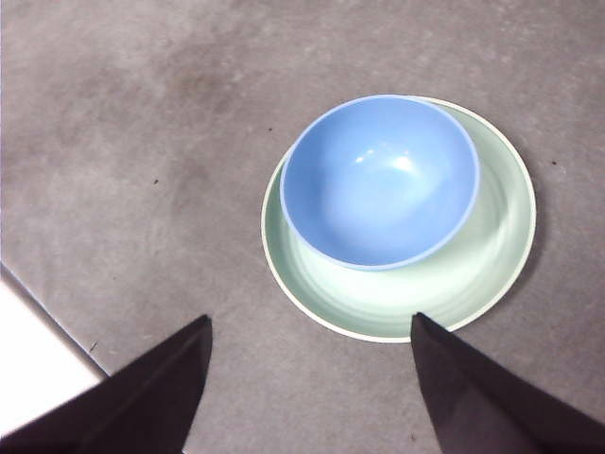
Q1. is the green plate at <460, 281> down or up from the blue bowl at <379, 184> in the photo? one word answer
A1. Down

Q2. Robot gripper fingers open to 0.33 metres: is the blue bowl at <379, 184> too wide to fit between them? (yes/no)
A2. No

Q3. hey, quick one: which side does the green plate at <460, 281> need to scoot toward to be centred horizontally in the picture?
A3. Left

